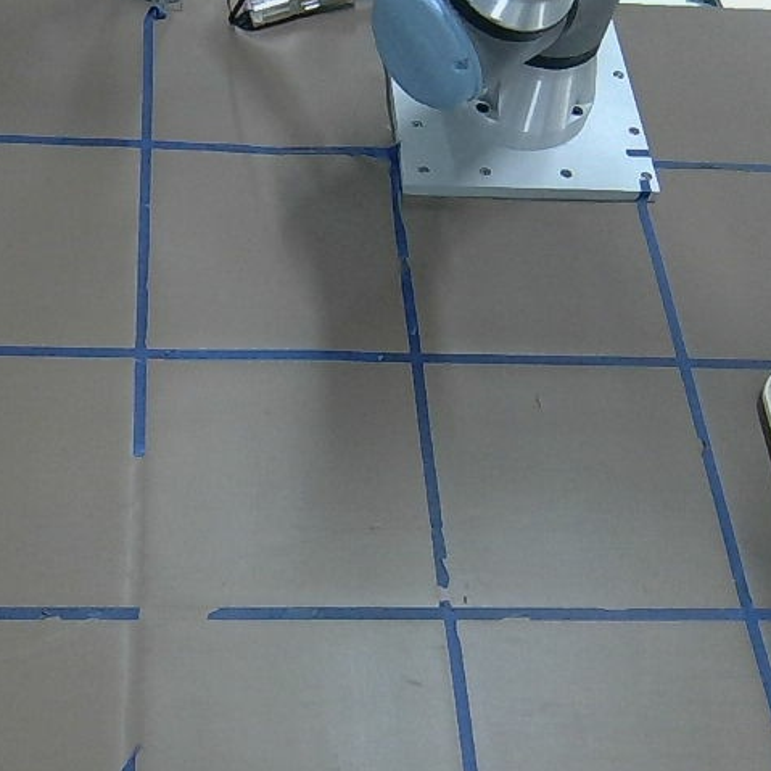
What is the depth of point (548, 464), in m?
0.94
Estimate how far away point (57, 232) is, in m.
1.03
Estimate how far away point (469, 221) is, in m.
1.06
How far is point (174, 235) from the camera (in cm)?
103.3
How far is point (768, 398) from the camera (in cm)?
97.7
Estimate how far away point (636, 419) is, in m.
0.96
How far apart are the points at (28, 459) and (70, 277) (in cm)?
18.8
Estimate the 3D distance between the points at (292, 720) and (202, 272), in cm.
41.7
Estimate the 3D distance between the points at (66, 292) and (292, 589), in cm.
34.1
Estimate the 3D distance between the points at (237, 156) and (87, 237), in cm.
17.6
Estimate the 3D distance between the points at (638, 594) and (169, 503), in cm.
37.5
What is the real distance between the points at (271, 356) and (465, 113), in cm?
33.6
